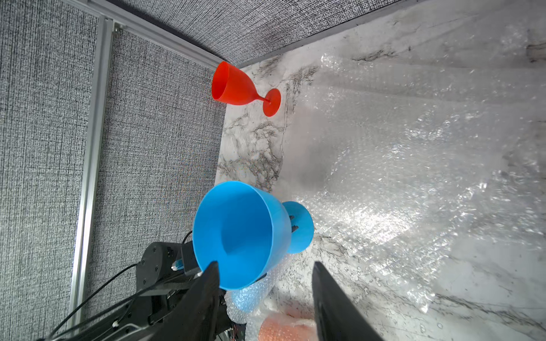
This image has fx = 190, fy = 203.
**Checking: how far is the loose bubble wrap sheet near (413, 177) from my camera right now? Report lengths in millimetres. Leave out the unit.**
289

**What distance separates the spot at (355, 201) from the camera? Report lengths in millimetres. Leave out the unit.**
351

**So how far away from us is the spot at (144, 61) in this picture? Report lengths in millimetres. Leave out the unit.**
633

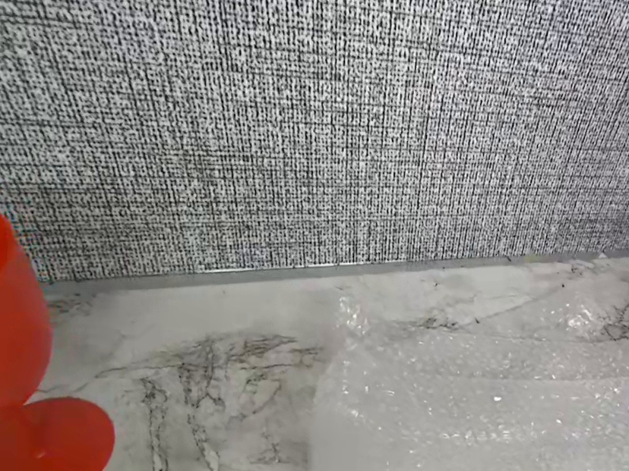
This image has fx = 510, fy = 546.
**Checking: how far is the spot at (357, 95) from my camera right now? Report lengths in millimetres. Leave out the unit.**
435

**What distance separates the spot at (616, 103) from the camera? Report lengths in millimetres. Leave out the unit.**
436

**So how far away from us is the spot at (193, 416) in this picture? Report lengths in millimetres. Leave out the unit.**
402

